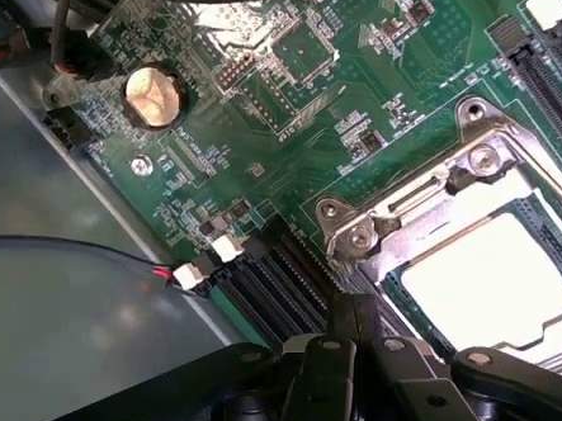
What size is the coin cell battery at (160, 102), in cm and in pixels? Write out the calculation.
Physical span ~ 2.1 cm
Edge pixels: (135, 70), (175, 120)
Span in the image = sqrt((175 - 135)**2 + (120 - 70)**2) = 64 px
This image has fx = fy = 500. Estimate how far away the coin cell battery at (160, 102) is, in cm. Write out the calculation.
Distance = focal length * physical span / span in the image = 500 * 2.1 / 64 = 16.4 cm
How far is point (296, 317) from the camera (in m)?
0.183
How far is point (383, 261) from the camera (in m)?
0.162
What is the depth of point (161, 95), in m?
0.165
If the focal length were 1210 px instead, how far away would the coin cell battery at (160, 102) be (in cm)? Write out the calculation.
Distance = focal length * physical span / span in the image = 1210 * 2.1 / 64 = 39.7 cm
